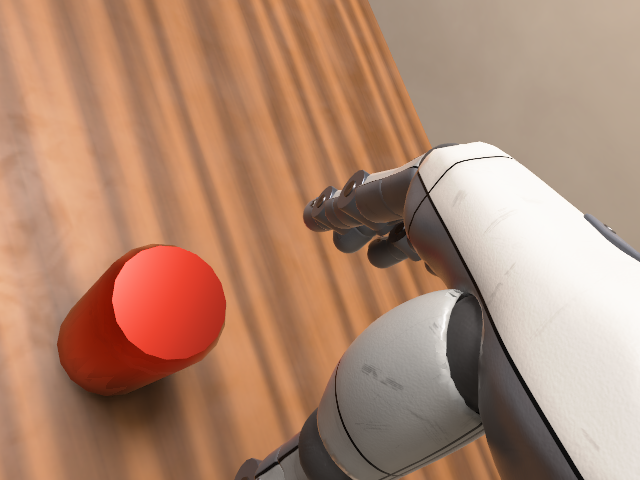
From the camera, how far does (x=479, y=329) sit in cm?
9.4

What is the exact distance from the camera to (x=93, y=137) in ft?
1.495

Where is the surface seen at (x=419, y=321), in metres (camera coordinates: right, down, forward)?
(0.019, 0.015, 0.100)

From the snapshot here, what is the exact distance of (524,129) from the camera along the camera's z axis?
124.9 centimetres

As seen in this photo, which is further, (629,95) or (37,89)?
(629,95)

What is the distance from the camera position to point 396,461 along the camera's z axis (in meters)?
0.107

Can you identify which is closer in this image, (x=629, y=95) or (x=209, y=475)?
(x=209, y=475)

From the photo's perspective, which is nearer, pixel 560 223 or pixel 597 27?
pixel 560 223

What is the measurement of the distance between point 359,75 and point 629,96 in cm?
68.4

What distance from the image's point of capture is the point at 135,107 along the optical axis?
490mm

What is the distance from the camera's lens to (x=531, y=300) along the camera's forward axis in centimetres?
8.5

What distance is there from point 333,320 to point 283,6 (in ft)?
1.306

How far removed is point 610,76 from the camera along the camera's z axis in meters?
1.096

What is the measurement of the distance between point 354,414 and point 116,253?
36.8 centimetres

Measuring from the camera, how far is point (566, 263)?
0.288 ft

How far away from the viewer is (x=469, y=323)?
0.314 feet

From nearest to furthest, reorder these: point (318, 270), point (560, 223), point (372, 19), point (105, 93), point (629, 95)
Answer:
1. point (560, 223)
2. point (105, 93)
3. point (318, 270)
4. point (372, 19)
5. point (629, 95)

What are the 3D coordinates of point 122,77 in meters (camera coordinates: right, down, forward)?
(-0.183, -0.150, 0.493)

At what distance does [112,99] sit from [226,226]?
0.152 m

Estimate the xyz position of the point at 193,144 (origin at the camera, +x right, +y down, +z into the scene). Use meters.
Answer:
(-0.122, -0.092, 0.514)

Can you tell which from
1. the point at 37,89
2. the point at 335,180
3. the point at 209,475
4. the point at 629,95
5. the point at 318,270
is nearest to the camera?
the point at 209,475

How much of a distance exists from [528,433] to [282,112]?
55.6cm

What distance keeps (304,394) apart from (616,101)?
968mm
